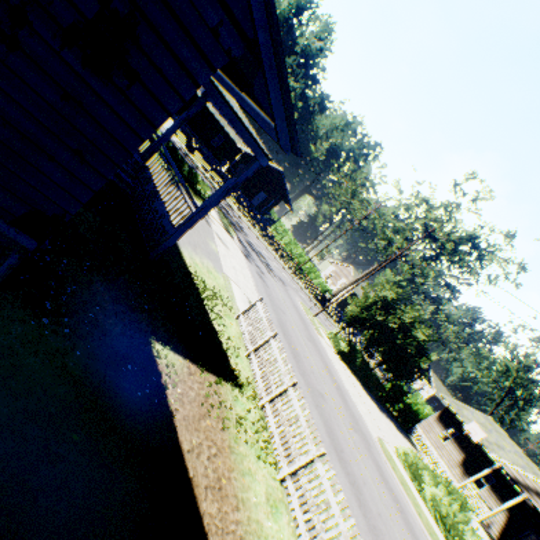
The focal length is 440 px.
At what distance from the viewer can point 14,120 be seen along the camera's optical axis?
15.7 feet

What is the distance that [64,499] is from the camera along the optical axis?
4457mm

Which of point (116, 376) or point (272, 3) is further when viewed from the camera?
point (116, 376)

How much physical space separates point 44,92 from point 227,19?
2.20 metres

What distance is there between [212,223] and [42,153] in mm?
22573

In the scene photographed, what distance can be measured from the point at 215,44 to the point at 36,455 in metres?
5.15

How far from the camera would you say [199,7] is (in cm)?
501

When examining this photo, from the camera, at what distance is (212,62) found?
541 cm

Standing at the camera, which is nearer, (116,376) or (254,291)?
(116,376)

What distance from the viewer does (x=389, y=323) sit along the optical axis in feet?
123

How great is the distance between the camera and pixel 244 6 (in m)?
5.21

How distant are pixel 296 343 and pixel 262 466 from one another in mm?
14561

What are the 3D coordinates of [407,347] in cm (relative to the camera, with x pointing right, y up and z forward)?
(1170, -707, 4040)

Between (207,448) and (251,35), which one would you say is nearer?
(251,35)

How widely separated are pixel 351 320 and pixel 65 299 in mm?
32600

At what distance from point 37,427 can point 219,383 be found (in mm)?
6255

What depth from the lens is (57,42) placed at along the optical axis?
457cm

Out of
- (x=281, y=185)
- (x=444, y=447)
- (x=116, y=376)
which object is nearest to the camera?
(x=116, y=376)

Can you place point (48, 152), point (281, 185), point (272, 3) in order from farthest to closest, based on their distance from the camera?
point (281, 185) → point (48, 152) → point (272, 3)

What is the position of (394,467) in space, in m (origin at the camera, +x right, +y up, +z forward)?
(6.40, -10.46, 23.39)

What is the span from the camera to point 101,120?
522 cm

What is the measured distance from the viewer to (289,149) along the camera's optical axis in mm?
5966

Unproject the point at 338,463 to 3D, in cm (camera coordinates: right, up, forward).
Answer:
(230, -676, 1518)
